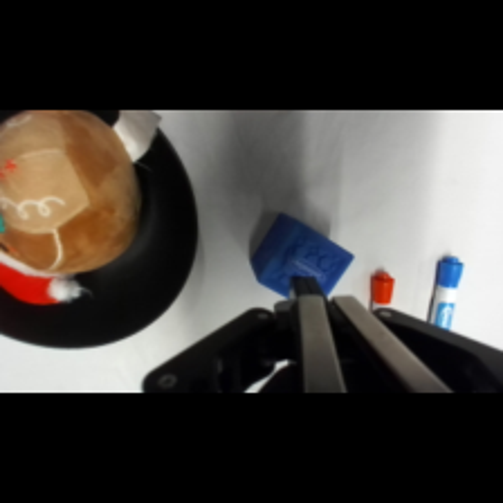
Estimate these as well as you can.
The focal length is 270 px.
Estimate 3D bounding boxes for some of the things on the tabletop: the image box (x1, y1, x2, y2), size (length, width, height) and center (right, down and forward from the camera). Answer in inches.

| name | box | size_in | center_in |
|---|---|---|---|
| blue cube | [252, 213, 355, 299] | [2.4, 2.2, 2.0] | [1.5, 0.2, 9.2] |

